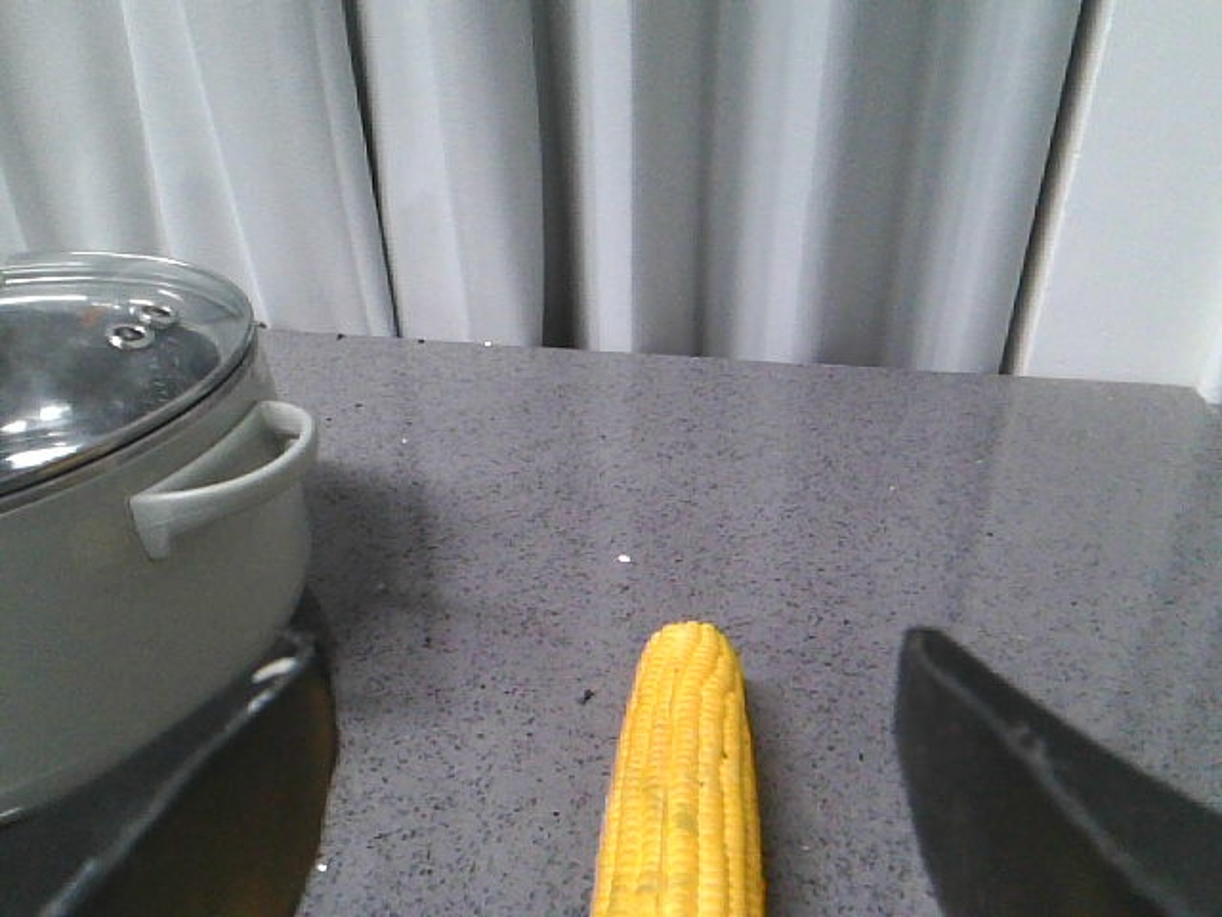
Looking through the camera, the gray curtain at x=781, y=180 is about 64.1cm away.
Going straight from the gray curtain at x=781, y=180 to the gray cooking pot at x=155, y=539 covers 47.0cm.
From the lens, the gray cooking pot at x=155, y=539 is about 31.6cm away.
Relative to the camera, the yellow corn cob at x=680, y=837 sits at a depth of 27.7cm.
